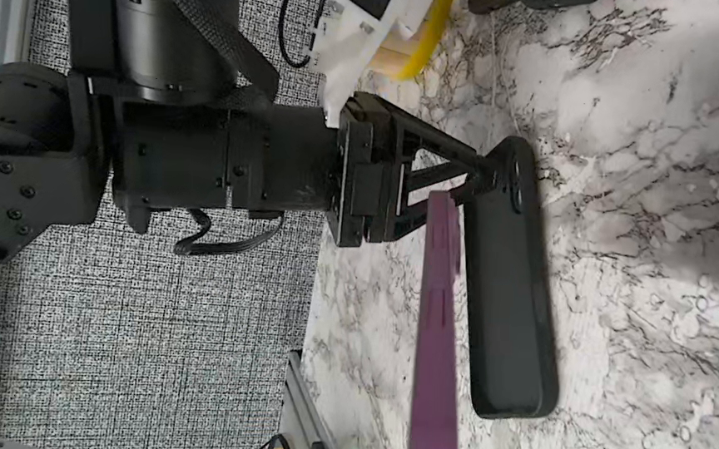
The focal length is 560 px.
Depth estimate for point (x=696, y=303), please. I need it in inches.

8.0 inches

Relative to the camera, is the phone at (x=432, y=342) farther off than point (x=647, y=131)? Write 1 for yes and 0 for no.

0

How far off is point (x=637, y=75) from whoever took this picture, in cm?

24.5 centimetres

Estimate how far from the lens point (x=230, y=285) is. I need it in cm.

82.0 centimetres

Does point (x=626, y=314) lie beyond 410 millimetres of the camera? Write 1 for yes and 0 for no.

0

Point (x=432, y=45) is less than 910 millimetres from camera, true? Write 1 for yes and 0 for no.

1

